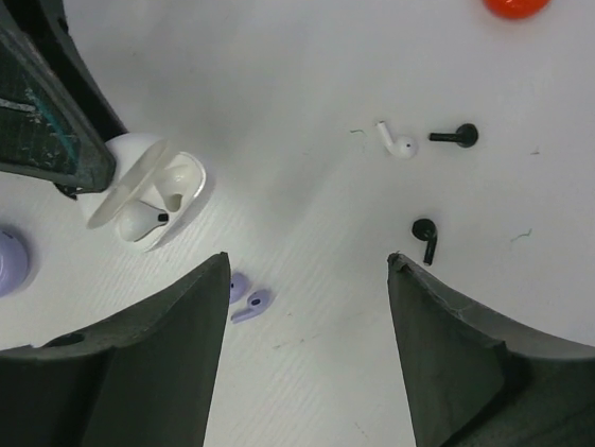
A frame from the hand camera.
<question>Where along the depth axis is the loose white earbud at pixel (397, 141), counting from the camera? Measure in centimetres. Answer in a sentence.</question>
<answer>The distance between the lens and the loose white earbud at pixel (397, 141) is 27.9 centimetres.</answer>
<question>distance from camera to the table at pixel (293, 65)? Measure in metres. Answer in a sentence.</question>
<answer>The z-distance from the camera to the table at pixel (293, 65) is 0.287 metres.</answer>
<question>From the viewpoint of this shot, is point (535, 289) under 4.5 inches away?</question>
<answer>No</answer>
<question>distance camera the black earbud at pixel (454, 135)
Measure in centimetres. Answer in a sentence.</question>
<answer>From the viewpoint of this photo, the black earbud at pixel (454, 135) is 27.2 centimetres away.</answer>
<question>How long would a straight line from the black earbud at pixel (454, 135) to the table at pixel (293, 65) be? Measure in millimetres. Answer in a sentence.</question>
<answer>The actual distance between the black earbud at pixel (454, 135) and the table at pixel (293, 65) is close to 121 millimetres.</answer>
